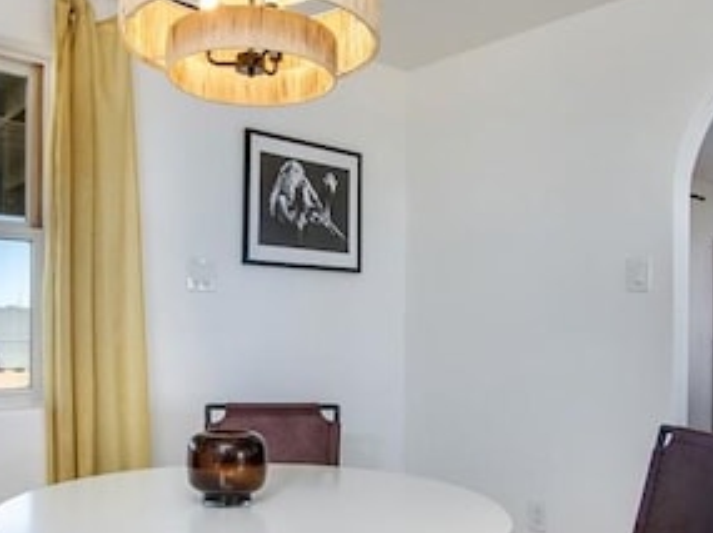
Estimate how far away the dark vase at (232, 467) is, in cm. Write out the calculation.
Opposite edges: (187, 467), (267, 467)
True span ≈ 17.2 cm
Apparent span = 267 - 187 = 80 px
Focal length ≈ 720 px
Distance from the camera = focal length * true span / apparent span = 720 * 17.2 / 80 = 154.8 cm
